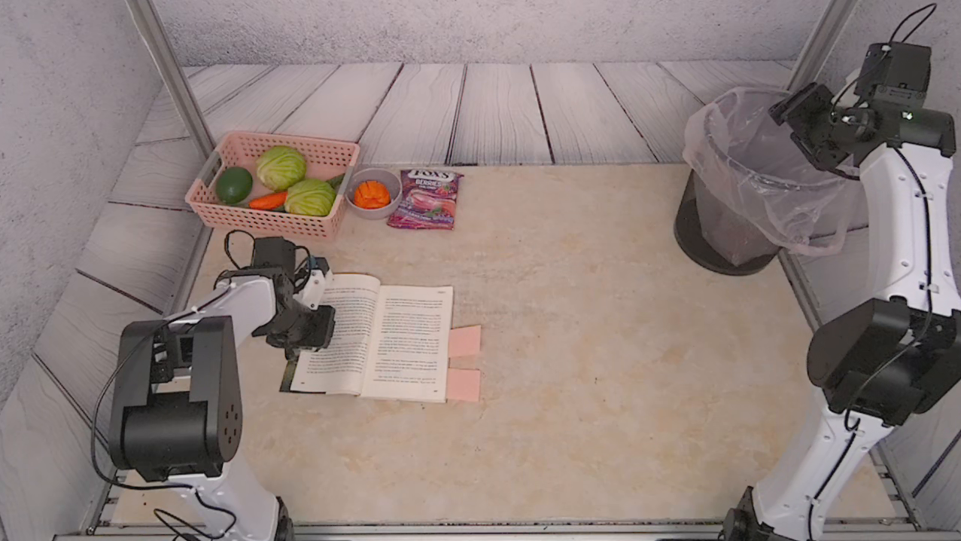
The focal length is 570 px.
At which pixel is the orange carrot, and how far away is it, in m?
(268, 200), 1.144 m
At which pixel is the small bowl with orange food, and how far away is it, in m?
(371, 192), 1.102 m
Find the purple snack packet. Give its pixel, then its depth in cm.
(427, 200), 114.8 cm
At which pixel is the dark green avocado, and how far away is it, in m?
(233, 183), 1.158 m
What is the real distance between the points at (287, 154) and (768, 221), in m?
0.89
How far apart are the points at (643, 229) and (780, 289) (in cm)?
26.3
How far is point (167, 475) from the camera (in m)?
0.51
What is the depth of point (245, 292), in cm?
64.0
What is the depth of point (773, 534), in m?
0.64
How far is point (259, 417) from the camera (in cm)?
88.8
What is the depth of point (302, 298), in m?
0.88
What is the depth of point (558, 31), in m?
1.03
